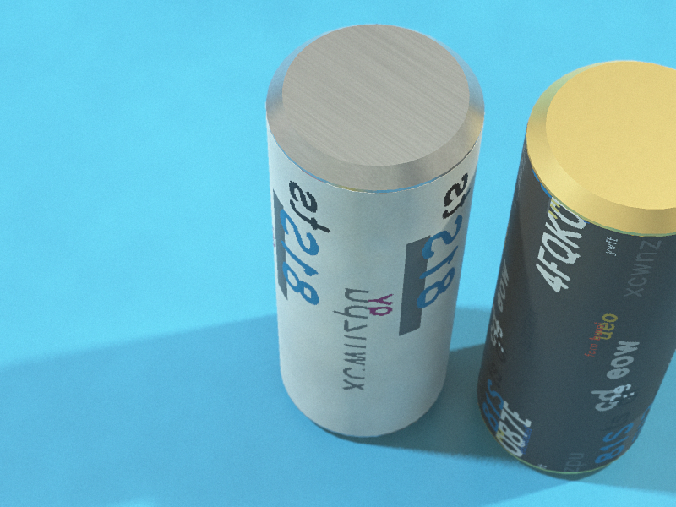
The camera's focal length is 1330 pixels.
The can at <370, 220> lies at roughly 12.5 inches from the camera.
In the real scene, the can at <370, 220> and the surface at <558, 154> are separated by 1.8 inches, point to point.
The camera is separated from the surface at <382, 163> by 12.1 inches.
